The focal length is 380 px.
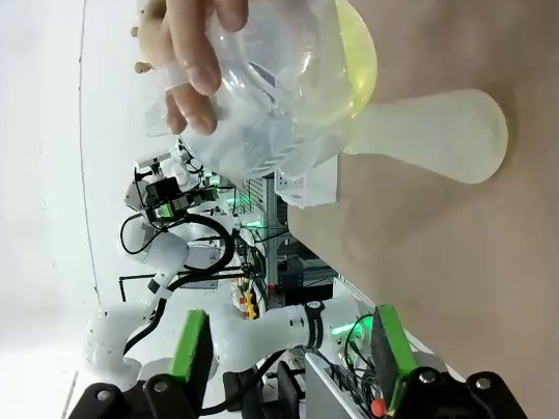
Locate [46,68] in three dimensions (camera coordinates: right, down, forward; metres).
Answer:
(-3.095, -1.913, 4.117)

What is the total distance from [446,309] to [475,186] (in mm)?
164

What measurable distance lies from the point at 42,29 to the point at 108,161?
7.038 ft

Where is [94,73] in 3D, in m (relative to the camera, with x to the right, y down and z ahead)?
(-2.427, -1.829, 4.360)

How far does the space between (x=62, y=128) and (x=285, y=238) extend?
390.2 cm

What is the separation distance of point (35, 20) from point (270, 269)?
15.610 ft

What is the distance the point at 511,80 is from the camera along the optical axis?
0.32 meters

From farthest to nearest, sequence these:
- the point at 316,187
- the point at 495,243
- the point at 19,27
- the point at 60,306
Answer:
the point at 60,306
the point at 19,27
the point at 316,187
the point at 495,243

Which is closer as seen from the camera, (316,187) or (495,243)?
(495,243)

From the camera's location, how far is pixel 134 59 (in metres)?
4.50

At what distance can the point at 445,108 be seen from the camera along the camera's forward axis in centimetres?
31.9

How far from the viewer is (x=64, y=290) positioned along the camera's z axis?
184.36 inches

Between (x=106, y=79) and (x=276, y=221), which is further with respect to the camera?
(x=106, y=79)

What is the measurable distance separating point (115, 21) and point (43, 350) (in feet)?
14.24

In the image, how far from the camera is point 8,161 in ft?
13.56

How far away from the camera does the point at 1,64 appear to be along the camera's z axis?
386.2 centimetres

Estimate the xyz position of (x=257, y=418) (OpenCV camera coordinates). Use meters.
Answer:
(-0.159, 1.541, 2.490)

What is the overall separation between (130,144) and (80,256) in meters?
1.70

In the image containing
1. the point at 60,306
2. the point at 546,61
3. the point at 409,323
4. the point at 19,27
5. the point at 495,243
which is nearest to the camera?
the point at 546,61

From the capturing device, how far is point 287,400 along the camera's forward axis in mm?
2408

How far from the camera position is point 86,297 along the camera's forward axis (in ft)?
15.76

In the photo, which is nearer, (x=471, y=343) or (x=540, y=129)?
(x=540, y=129)

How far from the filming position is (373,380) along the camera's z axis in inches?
33.64
